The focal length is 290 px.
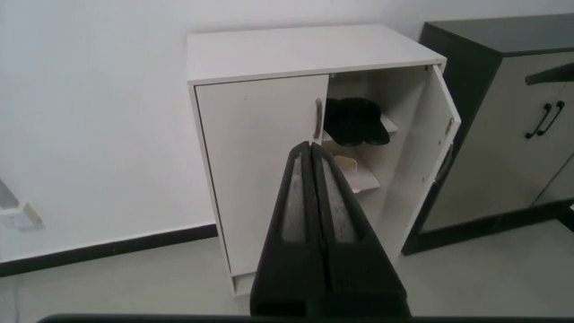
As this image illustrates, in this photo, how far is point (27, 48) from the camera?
68.1 cm

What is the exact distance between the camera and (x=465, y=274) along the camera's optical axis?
3.923ft

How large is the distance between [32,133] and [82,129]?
0.12 m

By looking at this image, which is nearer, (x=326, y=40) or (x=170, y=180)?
(x=326, y=40)

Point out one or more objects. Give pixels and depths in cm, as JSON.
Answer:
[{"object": "cabinet", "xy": [296, 45], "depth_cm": 66.5}]

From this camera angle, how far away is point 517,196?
3.815 feet

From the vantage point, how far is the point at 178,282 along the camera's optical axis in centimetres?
109.9

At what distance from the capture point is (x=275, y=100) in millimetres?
580

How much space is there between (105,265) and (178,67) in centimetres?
83.9

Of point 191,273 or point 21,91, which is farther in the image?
point 191,273

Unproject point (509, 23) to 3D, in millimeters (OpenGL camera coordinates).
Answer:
(689, 435, -897)

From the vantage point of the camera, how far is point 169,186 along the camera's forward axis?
1030 mm

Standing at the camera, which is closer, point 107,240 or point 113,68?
point 113,68

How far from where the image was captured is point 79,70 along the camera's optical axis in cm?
73.4

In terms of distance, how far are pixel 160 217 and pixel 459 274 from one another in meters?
1.21

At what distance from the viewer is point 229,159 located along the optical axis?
2.078 feet

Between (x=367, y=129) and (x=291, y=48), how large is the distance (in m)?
0.30

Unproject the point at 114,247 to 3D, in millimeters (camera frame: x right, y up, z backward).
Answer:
(-662, -316, -1132)
